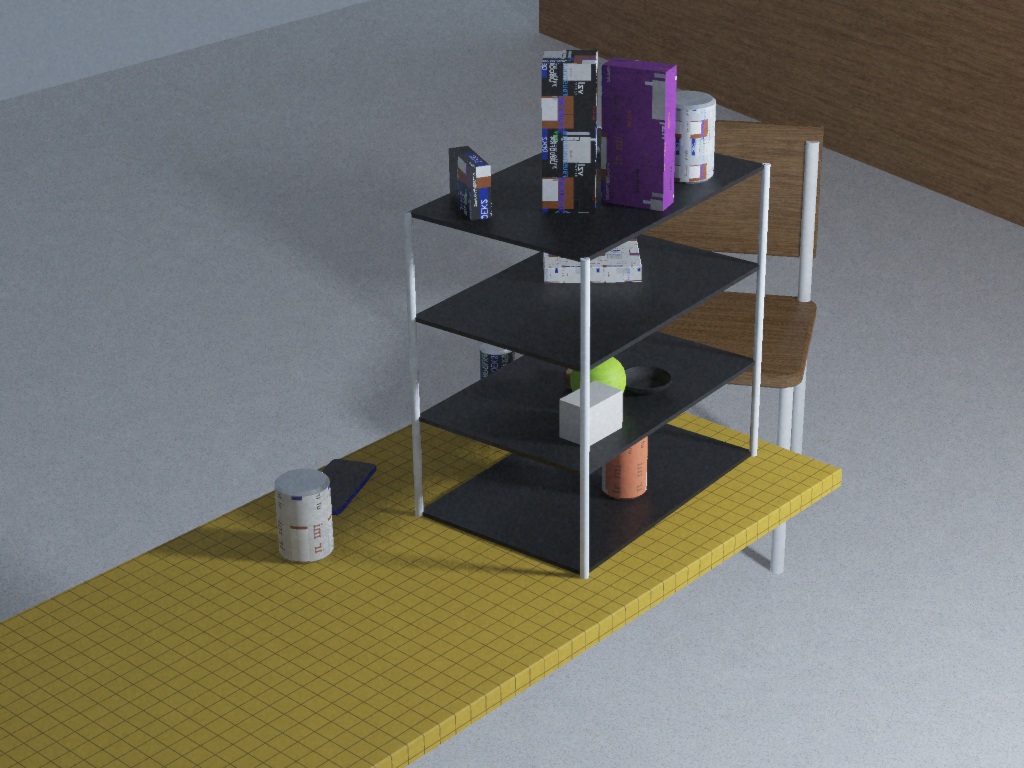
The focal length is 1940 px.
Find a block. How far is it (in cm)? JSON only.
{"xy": [599, 413], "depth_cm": 256.8}
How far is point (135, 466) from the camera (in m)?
4.543
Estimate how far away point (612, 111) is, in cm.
249.3
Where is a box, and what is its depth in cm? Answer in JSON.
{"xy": [569, 131], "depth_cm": 247.0}
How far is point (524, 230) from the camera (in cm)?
246.4
